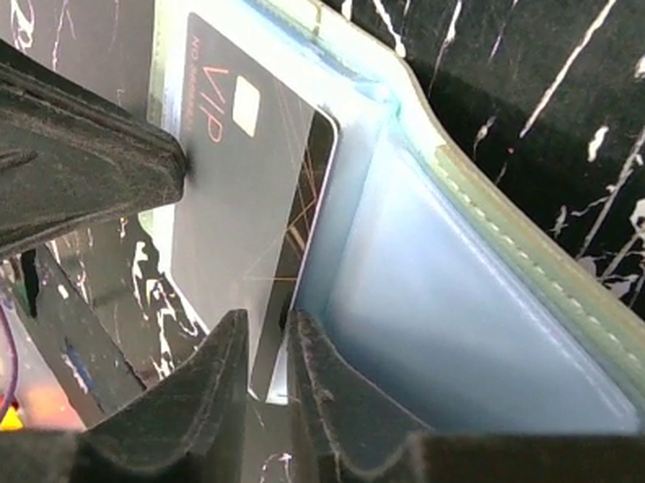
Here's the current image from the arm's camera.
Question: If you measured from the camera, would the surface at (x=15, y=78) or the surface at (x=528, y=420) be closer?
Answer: The surface at (x=528, y=420), it seems.

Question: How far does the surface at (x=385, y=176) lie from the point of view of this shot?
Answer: About 0.123 m.

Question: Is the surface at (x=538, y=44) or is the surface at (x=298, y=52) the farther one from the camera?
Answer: The surface at (x=298, y=52) is further away.

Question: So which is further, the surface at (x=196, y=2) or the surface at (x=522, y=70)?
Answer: The surface at (x=196, y=2) is further.

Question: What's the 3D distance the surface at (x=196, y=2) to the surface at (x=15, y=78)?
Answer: Approximately 0.046 m.

